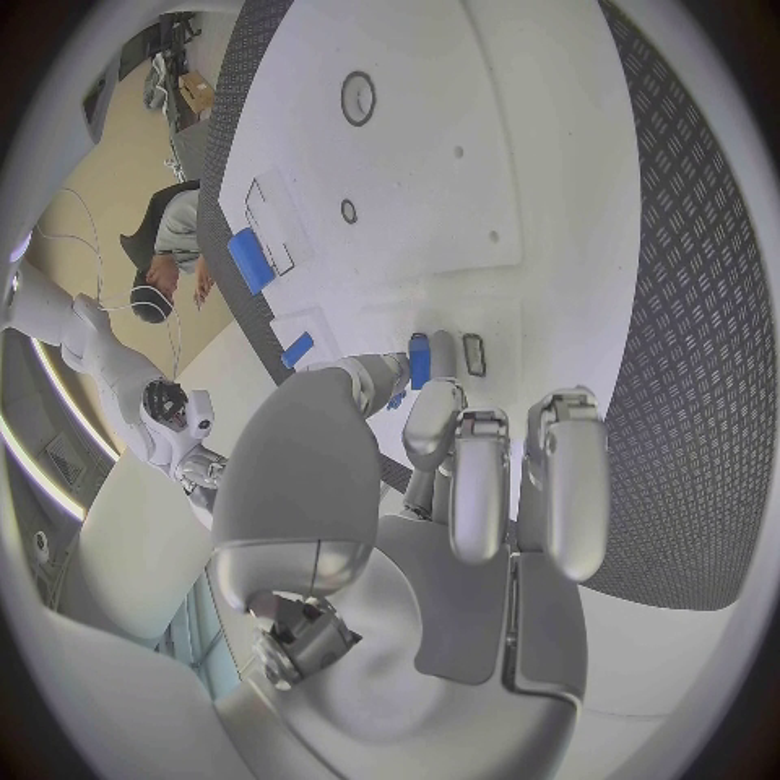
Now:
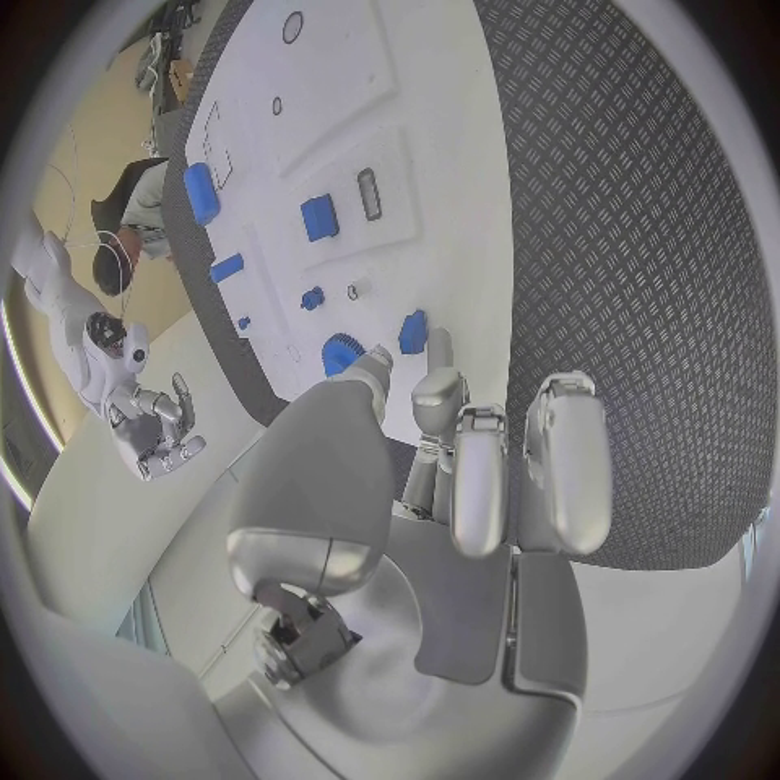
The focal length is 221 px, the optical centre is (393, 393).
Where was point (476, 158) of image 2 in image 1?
[591, 357]
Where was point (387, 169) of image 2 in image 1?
[499, 341]
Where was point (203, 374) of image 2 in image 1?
[253, 377]
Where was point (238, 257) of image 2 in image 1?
[306, 336]
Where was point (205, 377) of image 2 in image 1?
[255, 380]
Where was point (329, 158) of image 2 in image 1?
[424, 293]
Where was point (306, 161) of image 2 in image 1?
[392, 282]
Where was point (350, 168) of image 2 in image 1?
[453, 318]
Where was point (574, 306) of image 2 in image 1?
[635, 462]
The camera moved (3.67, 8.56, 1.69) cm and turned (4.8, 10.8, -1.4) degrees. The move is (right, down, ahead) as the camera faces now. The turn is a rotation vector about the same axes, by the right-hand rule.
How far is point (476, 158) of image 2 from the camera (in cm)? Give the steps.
Same point in image 1: (591, 357)
Lens distortion: too large to triangulate
Depth: about 7.8 cm
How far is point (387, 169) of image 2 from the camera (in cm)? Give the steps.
Same point in image 1: (499, 341)
Lens distortion: too large to triangulate
Depth: about 9.6 cm
